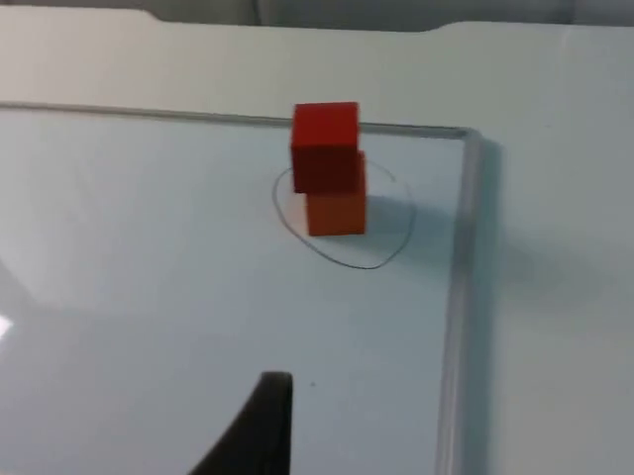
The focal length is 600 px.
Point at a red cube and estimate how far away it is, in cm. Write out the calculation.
Location: (324, 138)
Endpoints: (323, 103), (327, 192)
Span in the image = sqrt((327 - 323)**2 + (192 - 103)**2) = 89 px
Actual span ~ 6.7 cm
Depth = focal length * actual span / span in the image = 600 * 6.7 / 89 = 45.2 cm
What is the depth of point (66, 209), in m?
0.56
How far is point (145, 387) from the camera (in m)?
0.43
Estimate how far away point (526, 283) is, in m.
0.46
